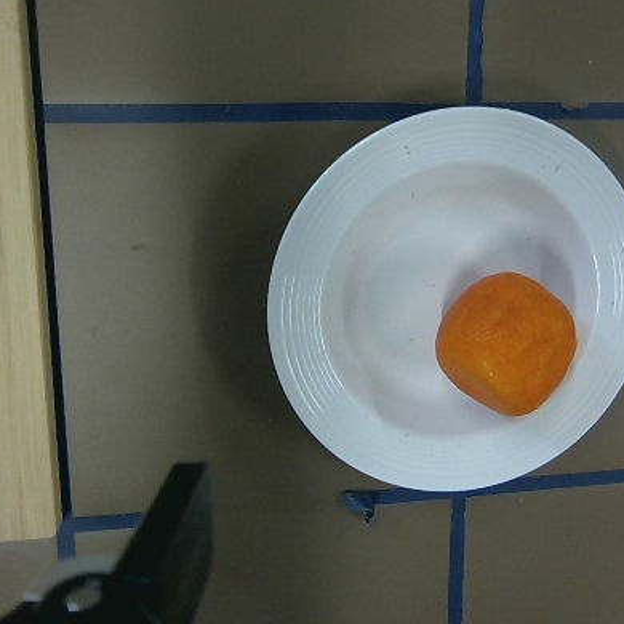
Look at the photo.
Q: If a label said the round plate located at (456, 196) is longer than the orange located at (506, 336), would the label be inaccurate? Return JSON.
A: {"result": "no"}
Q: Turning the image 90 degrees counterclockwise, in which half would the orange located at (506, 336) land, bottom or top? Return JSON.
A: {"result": "top"}
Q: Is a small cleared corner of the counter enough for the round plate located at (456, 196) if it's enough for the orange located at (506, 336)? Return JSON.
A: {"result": "no"}
